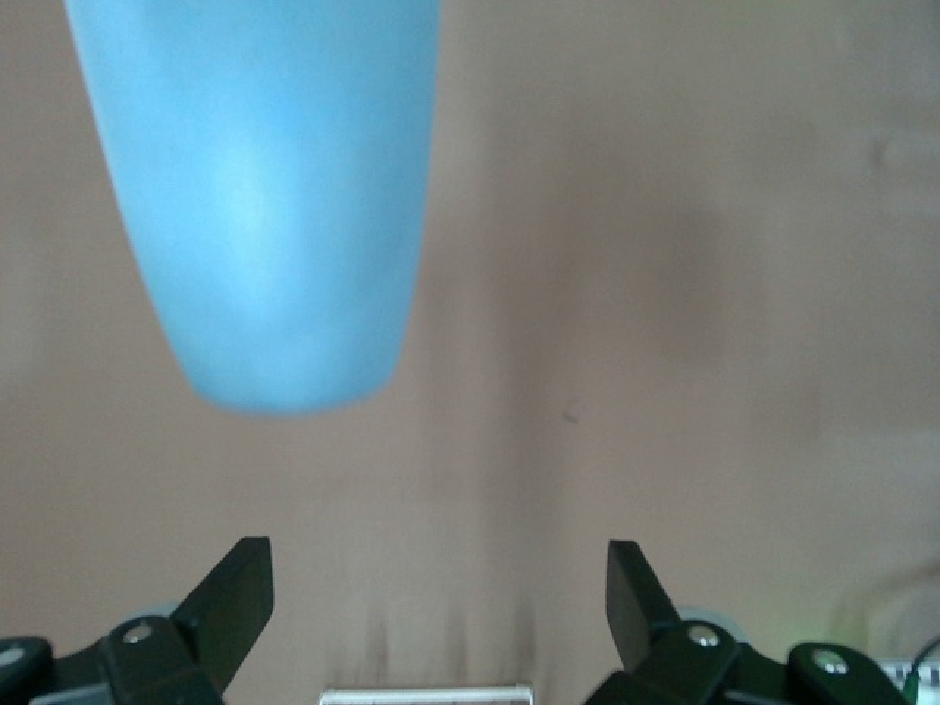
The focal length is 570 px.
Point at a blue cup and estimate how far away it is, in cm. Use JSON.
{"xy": [262, 124], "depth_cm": 15.6}
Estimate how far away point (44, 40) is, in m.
0.60
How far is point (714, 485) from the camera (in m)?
0.62
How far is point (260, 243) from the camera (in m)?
0.17
